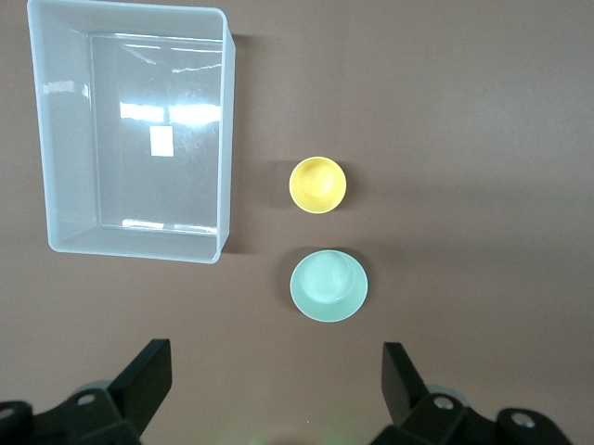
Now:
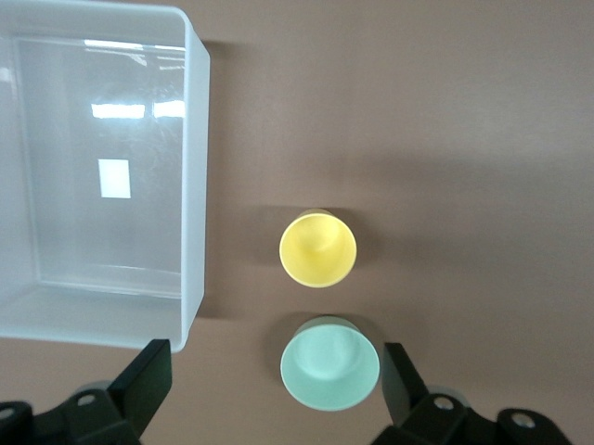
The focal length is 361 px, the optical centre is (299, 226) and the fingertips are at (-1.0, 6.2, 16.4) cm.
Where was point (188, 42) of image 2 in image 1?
[225, 35]
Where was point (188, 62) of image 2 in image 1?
[224, 50]
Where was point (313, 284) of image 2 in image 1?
[314, 218]
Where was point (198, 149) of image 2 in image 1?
[228, 114]
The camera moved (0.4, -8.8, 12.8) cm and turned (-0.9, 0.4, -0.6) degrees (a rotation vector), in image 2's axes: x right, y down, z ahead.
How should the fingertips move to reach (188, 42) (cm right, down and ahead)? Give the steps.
In image 1: (225, 35)
Lens distortion: small
Without the rotation = (225, 35) rotated by (0.9, -0.4, 0.6) degrees = (224, 27)
Disparity in x = 224 - 188 = 36 px
Pixels from centre = 224 - 299 = -75 px
Depth = (focal length * move right - pixels from centre * move ahead) / disparity = (361 * 0.4 - (-75) * 12.8) / 36 = (144.4 - (-960)) / 36 = 1104.4 / 36 = 30.7 cm
Right of the camera ≈ -9.5 cm
Down from the camera ≈ -15.9 cm
Offset = (right, down, depth) - fingertips = (-9.5, -15.9, 30.7) - (-1.0, 6.2, 16.4) = (-8.5, -22.1, 14.3) cm
Between the fingers? no
